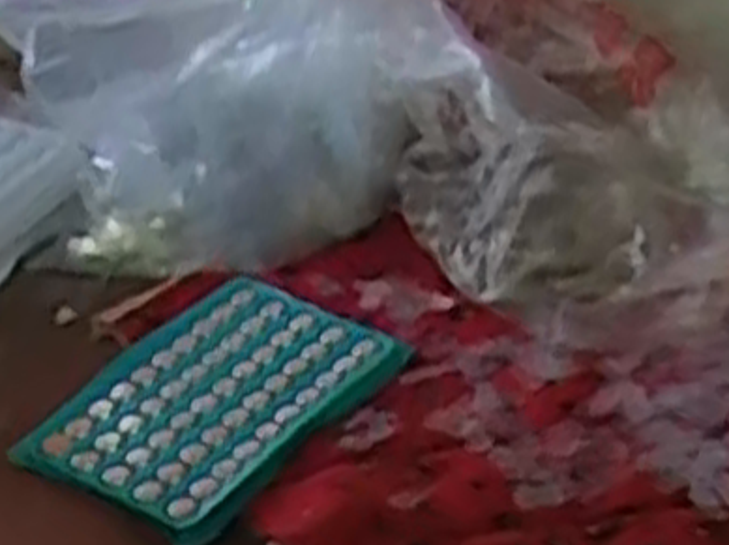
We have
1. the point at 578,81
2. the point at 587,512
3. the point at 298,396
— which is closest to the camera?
the point at 587,512

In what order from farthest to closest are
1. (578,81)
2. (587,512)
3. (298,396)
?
(578,81) > (298,396) > (587,512)

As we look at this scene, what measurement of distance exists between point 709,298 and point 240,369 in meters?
0.188

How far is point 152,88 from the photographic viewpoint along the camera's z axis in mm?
629

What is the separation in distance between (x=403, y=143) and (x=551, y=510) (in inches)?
8.02

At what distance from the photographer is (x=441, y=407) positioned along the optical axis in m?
0.553

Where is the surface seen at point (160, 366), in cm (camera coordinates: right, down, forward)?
(-8.0, 3.7, 57.4)

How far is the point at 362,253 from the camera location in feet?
2.055

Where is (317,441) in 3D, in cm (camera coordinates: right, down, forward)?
(-1.7, 6.1, 53.1)

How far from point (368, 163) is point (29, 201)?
0.150m

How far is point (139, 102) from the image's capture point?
63.4 cm

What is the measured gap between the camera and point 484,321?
1.918ft

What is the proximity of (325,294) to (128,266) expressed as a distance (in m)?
0.092

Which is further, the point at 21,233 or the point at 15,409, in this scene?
the point at 21,233

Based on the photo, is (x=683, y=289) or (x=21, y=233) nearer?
(x=683, y=289)

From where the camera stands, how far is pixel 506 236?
57.8 cm

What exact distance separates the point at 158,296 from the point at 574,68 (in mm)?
200

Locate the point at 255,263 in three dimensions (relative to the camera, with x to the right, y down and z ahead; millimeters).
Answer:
(-46, -4, 626)

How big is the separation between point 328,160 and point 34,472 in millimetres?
187

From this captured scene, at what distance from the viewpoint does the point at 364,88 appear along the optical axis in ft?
2.085

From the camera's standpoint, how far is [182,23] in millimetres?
604

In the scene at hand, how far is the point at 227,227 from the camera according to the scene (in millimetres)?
627
